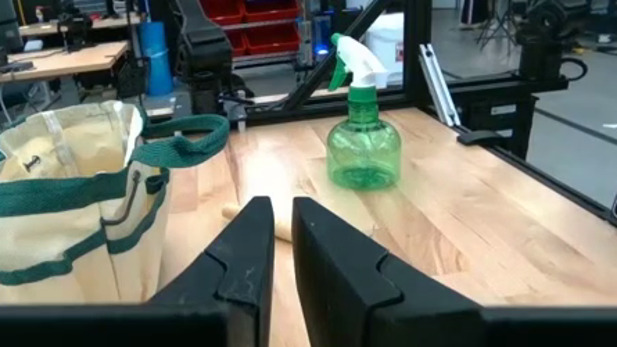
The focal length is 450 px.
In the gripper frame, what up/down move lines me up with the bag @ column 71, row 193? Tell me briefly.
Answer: Move 2.3 inches down.
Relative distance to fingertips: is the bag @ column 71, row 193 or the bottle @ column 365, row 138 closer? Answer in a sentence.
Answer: Checking the bag @ column 71, row 193 against the bottle @ column 365, row 138, the one nearer my gripper is the bag.
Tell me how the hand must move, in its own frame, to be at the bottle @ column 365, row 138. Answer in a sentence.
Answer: It's 4.9 inches right, 4.3 inches down and 14.7 inches forward in the gripper's frame.
